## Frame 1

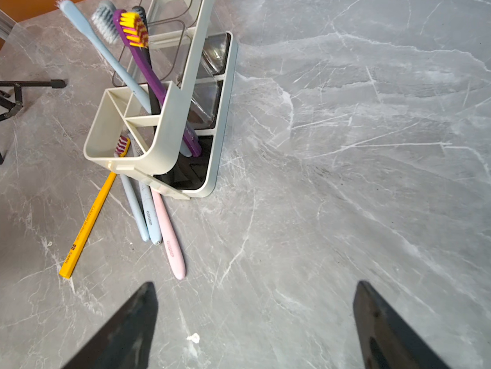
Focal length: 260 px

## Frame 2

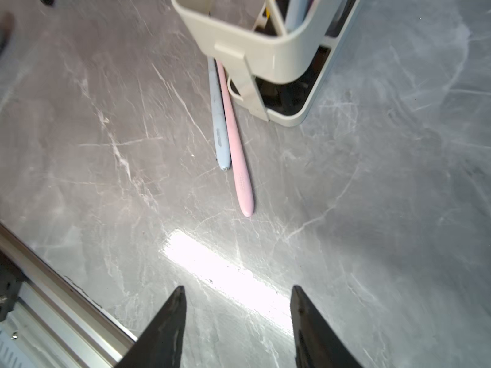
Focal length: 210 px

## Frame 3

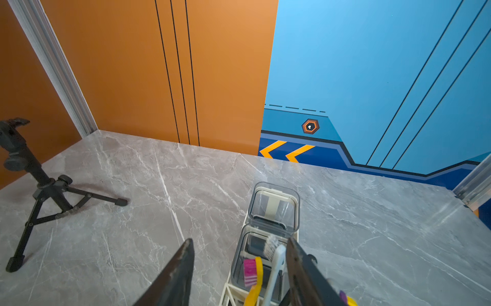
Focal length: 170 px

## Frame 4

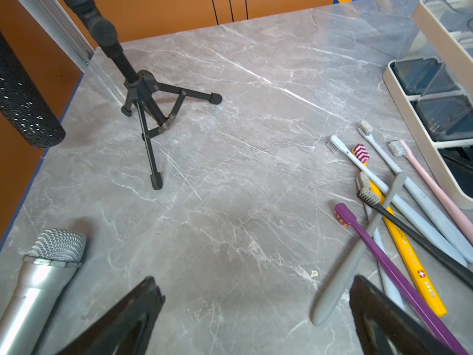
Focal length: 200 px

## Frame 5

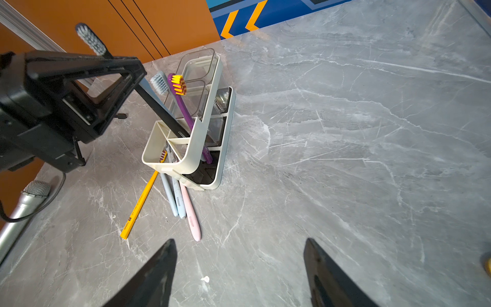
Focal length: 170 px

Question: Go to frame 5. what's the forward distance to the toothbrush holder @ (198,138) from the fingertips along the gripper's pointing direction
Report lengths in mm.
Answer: Looks like 172 mm.

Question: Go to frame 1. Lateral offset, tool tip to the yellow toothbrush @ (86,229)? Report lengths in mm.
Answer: Probably 221 mm left.

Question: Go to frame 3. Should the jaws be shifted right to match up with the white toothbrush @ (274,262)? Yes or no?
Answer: Yes.

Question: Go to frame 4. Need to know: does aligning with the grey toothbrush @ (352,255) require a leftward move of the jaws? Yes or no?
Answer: No.

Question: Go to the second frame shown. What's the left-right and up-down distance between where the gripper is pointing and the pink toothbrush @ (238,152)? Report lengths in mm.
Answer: Adjust 2 mm left and 18 mm up.

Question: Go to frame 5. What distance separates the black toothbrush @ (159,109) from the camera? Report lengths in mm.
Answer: 223 mm or so.

